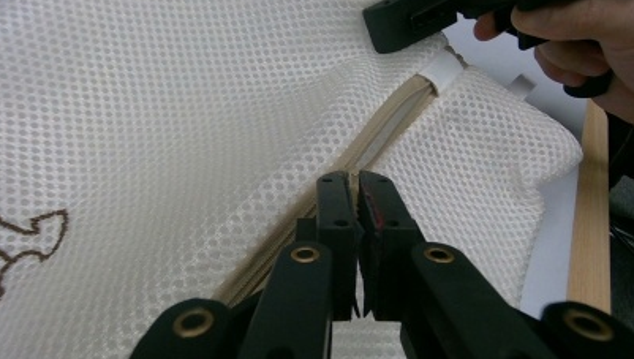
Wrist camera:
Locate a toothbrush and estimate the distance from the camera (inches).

I can't find the toothbrush in this picture.

From where this photo was taken, how far away is the zipper located at (x=378, y=138) in inches? Answer in a sentence.

It's about 5.7 in away.

